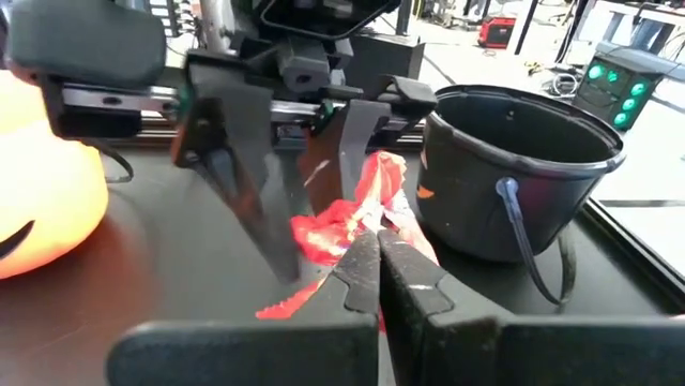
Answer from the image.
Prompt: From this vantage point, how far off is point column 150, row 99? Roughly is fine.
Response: 14 centimetres or so.

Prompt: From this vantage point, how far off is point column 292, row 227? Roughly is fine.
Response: 14 centimetres or so.

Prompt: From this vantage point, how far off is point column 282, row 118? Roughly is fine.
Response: 17 centimetres or so.

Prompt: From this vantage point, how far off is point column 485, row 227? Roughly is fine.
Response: 31 centimetres or so.

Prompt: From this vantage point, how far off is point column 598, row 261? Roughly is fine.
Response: 37 centimetres or so.

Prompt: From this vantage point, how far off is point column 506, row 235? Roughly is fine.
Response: 31 centimetres or so.

